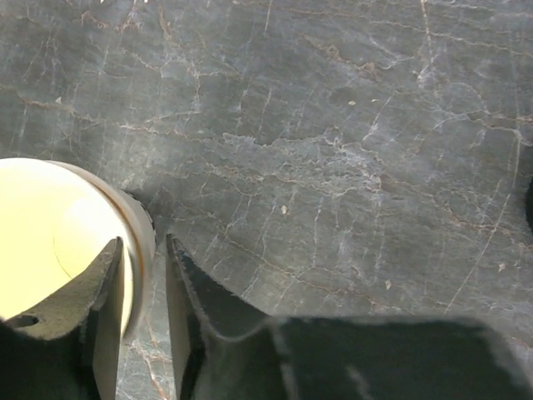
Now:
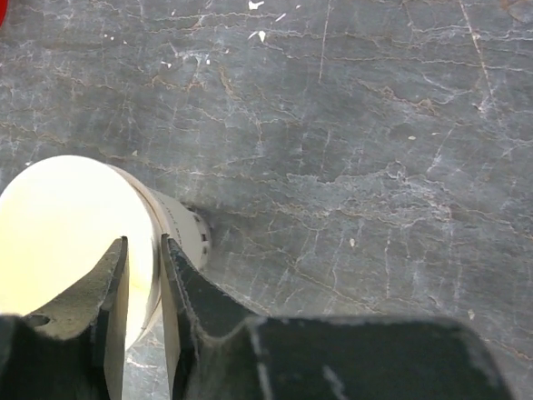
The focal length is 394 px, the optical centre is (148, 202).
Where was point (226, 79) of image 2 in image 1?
[165, 22]
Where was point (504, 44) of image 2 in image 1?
[449, 10]
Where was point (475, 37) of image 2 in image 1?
[423, 0]
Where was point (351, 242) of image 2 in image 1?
[283, 209]
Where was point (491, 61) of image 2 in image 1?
[435, 27]
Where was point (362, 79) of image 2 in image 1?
[309, 35]
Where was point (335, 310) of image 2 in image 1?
[262, 280]
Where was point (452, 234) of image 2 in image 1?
[380, 204]
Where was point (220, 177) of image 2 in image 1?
[152, 133]
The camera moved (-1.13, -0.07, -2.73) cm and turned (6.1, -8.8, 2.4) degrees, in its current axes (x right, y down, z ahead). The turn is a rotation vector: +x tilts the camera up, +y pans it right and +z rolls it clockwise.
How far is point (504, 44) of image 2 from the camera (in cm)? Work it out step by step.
Same point in image 1: (449, 10)
Lens distortion: small
Without the rotation = (449, 10) rotated by (-6.1, 8.8, -2.4) degrees = (530, 22)
Parallax in x = 530 − 504 = 26 px
Pixels from centre = 530 − 148 = 382 px
Depth = (focal length × move right − pixels from centre × move ahead) / parallax = (394 × (-1.13) − 382 × (-2.73)) / 26 = (-445.22 − (-1042.86)) / 26 = 597.64 / 26 = 23.0 cm
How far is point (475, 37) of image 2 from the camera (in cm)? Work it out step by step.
Same point in image 1: (423, 0)
Lens distortion: small
Without the rotation = (423, 0) rotated by (-6.1, 8.8, -2.4) degrees = (497, 16)
Parallax in x = 497 − 475 = 22 px
Pixels from centre = 497 − 148 = 349 px
Depth = (focal length × move right − pixels from centre × move ahead) / parallax = (394 × (-1.13) − 349 × (-2.73)) / 22 = (-445.22 − (-952.77)) / 22 = 507.55 / 22 = 23.1 cm
